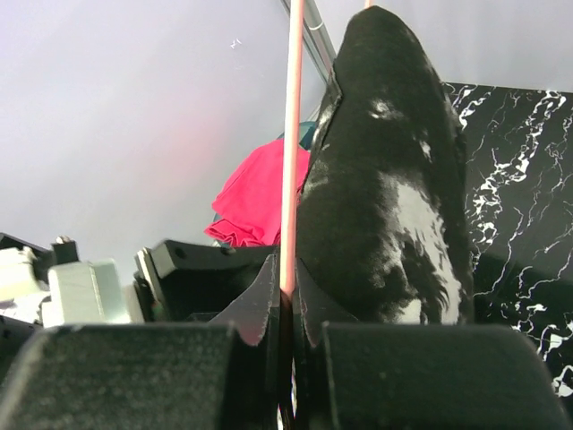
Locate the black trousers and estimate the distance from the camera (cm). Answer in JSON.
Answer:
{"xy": [394, 179], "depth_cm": 20.0}

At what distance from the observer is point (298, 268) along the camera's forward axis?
0.405 ft

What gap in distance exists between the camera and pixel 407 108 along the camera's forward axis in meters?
0.220

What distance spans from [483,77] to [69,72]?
0.831m

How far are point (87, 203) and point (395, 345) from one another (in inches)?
32.95

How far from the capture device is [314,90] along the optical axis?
1051 millimetres

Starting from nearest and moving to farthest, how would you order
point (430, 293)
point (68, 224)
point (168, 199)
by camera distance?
point (430, 293) < point (68, 224) < point (168, 199)

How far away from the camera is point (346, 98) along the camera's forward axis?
232 mm

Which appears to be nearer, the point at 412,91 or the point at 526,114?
the point at 412,91

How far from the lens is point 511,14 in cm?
59.9

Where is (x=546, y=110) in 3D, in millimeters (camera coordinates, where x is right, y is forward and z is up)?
(486, 656, 205)

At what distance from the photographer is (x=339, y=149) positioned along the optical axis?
0.214 m

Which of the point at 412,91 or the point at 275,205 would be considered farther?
the point at 275,205

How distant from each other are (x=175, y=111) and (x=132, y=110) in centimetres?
9.7

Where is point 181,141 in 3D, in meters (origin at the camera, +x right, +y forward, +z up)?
(-0.258, 0.830, 0.185)

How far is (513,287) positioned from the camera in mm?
536

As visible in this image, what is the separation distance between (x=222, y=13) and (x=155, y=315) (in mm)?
798

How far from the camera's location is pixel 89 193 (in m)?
0.737
